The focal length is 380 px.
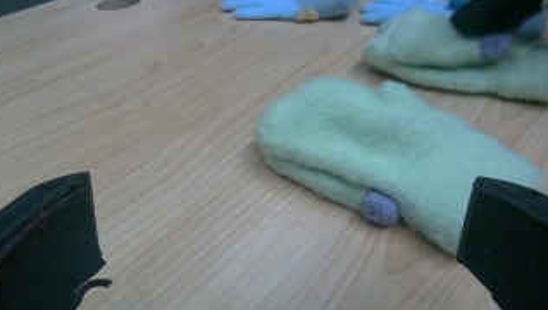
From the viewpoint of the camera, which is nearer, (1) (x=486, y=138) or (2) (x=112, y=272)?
(2) (x=112, y=272)

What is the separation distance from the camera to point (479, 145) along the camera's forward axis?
16.5cm

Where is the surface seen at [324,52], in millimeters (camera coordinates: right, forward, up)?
(38, 292, 77)

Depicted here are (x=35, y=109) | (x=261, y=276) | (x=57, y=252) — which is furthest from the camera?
(x=35, y=109)

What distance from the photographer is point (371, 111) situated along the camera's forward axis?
173 mm

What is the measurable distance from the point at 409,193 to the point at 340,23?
226 millimetres

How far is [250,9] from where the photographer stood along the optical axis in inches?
13.88

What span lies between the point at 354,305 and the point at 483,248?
59 millimetres

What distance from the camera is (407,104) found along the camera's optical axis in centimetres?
18.7

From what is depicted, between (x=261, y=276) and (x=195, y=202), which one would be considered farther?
(x=195, y=202)

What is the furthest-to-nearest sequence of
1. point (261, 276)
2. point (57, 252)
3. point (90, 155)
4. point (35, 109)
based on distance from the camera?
point (35, 109) > point (90, 155) > point (261, 276) > point (57, 252)

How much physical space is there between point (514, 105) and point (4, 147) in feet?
0.99

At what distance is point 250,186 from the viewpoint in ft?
0.59

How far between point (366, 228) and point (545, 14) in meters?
0.24

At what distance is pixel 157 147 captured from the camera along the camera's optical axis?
207mm

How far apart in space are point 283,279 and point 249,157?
0.247 ft

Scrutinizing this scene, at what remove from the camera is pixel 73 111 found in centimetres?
23.9

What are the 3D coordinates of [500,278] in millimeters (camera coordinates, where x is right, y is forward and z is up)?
(48, 82, -26)

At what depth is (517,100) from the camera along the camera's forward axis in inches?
9.19

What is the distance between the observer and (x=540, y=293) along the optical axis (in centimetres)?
7.3

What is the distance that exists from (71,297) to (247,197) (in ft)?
0.35

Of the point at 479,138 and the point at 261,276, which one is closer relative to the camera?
the point at 261,276

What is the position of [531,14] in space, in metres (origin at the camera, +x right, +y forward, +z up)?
(0.142, 0.223, 0.077)
